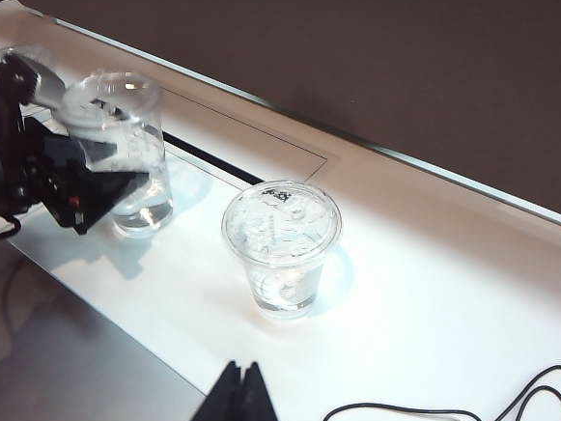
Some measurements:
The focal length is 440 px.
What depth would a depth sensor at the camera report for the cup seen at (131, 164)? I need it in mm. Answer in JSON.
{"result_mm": 410}
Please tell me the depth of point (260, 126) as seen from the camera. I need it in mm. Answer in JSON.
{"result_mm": 619}
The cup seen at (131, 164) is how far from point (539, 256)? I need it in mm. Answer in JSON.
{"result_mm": 412}
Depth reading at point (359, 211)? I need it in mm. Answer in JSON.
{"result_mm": 497}
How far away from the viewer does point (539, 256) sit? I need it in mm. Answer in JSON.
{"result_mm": 444}
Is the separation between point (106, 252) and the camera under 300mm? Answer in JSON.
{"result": false}
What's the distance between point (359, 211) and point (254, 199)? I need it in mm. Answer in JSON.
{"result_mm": 174}
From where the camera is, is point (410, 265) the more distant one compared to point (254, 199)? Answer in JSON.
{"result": true}
